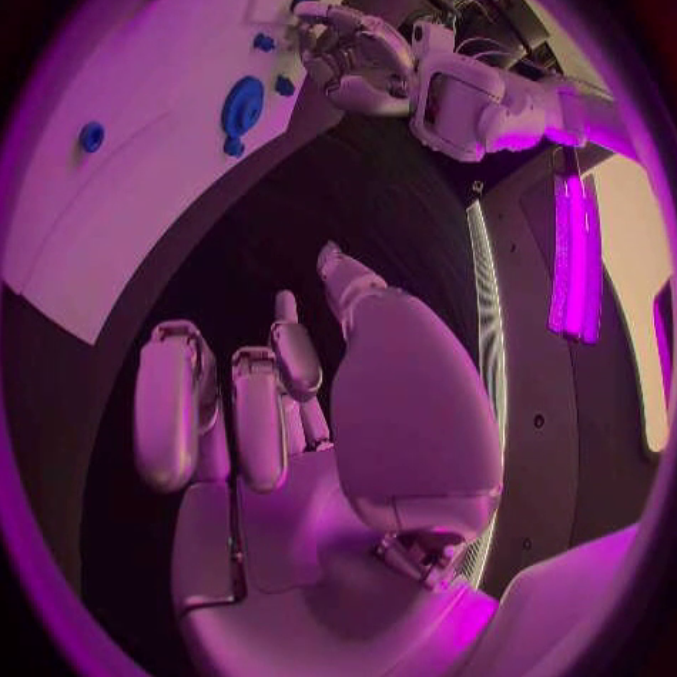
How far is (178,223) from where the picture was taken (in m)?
0.17

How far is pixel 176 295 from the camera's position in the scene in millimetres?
220

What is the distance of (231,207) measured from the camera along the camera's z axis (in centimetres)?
28.3

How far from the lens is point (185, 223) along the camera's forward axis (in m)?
0.19

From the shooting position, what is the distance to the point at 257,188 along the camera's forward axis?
0.33 meters

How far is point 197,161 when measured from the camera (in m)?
0.14

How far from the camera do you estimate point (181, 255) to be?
209 mm

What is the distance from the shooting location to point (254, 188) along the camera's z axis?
0.32 metres

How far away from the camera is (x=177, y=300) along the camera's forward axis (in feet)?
0.73
